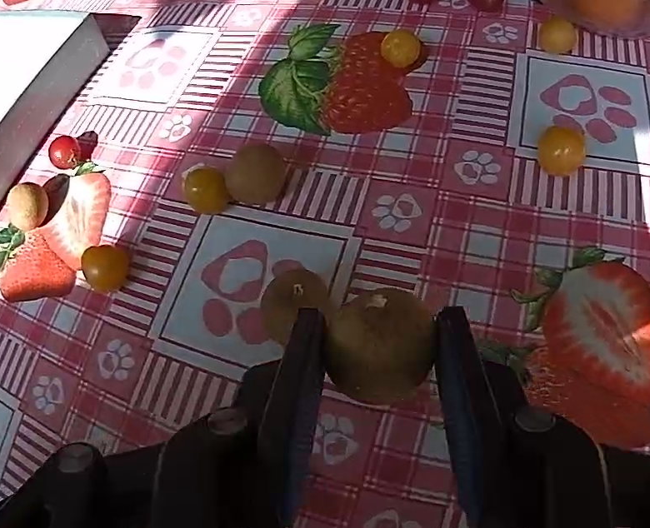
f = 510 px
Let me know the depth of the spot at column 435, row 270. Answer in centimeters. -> 19.3
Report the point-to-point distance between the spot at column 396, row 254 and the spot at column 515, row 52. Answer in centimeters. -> 13.0
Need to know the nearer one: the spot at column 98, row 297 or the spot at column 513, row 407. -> spot at column 513, row 407
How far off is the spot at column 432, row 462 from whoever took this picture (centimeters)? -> 16.2
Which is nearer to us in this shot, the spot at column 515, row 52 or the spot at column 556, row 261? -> spot at column 556, row 261
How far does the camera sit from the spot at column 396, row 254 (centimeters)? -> 19.8
